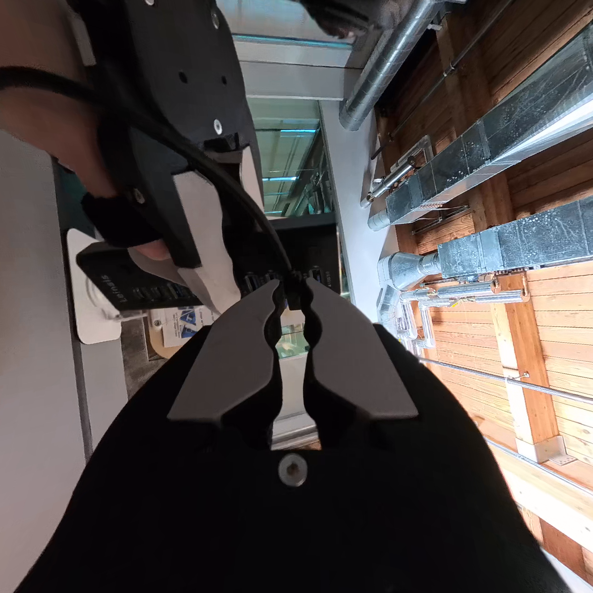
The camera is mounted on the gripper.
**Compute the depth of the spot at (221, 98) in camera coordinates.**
0.117 m or so.

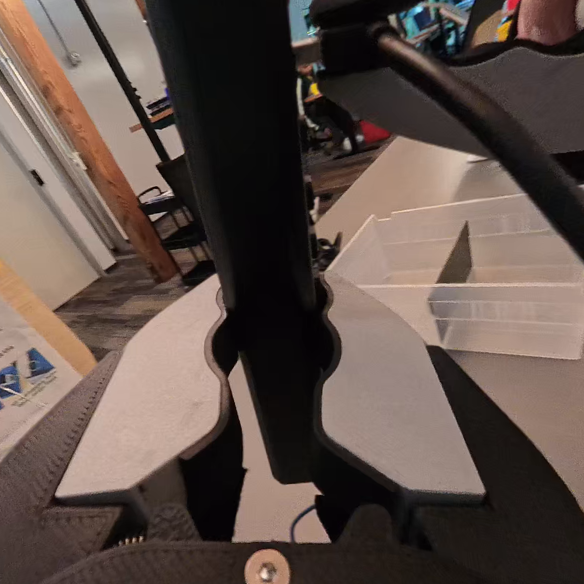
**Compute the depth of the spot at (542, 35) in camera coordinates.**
0.137 m or so.

